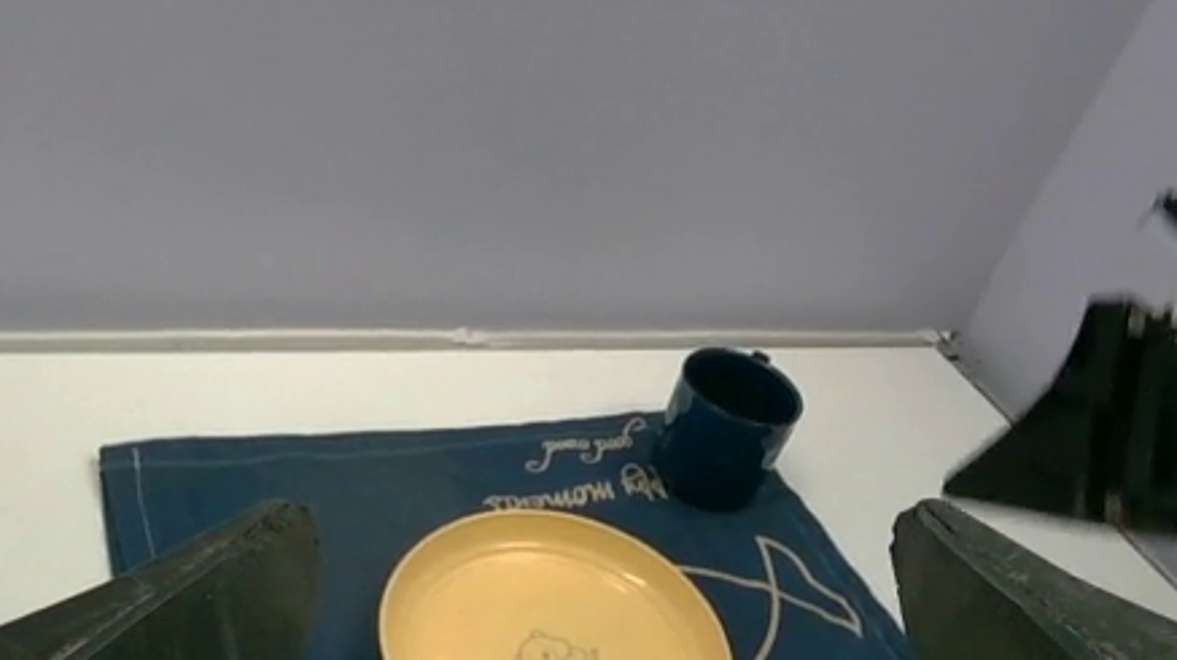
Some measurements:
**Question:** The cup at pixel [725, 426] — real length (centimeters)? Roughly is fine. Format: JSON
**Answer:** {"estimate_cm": 12}

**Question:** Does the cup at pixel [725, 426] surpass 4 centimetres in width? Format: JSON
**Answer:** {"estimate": true}

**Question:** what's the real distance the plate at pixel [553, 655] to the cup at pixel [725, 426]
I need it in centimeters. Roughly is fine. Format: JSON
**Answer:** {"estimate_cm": 20}

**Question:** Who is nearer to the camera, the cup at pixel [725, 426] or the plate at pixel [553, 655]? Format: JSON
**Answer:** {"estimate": "plate"}

